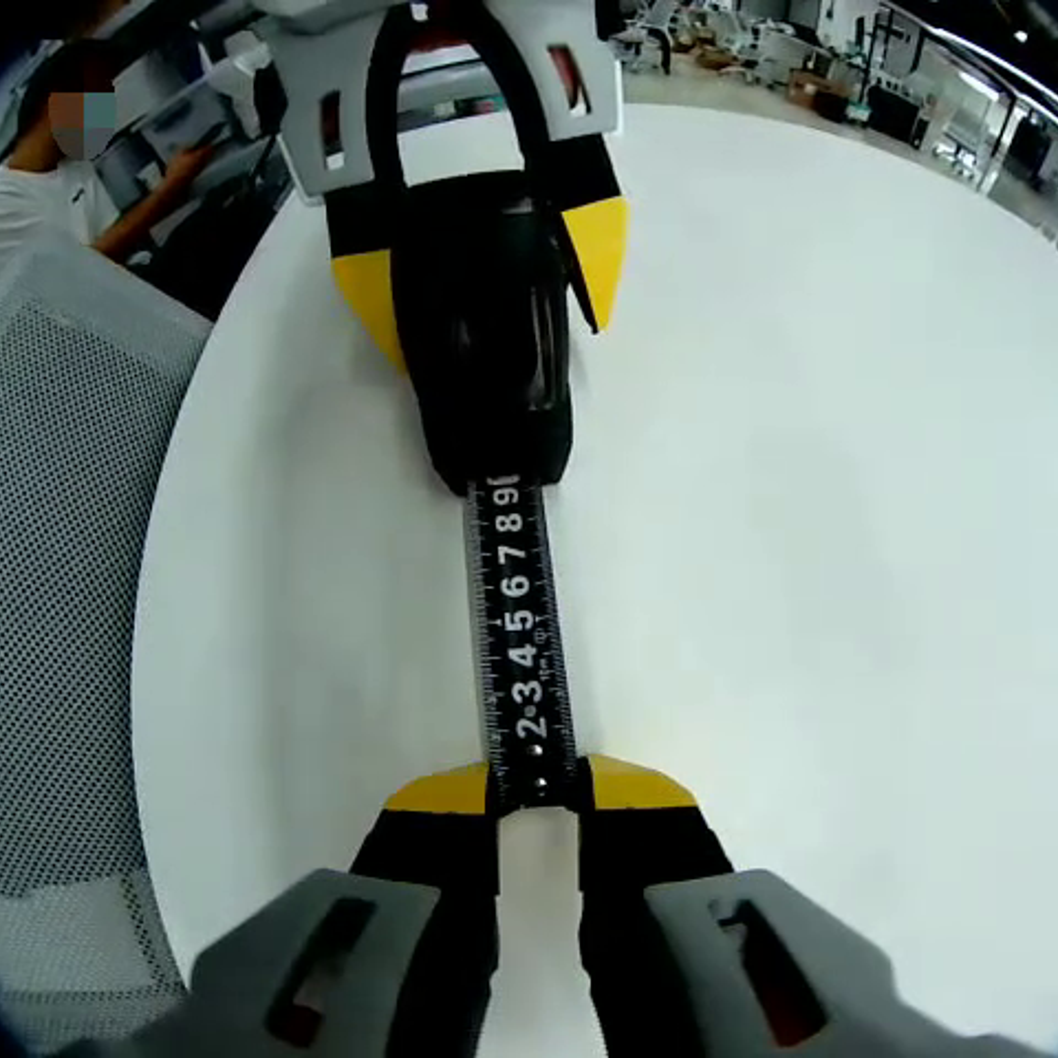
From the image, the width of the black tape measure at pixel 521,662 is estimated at 1 inch.
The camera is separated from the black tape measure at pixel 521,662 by 5 inches.
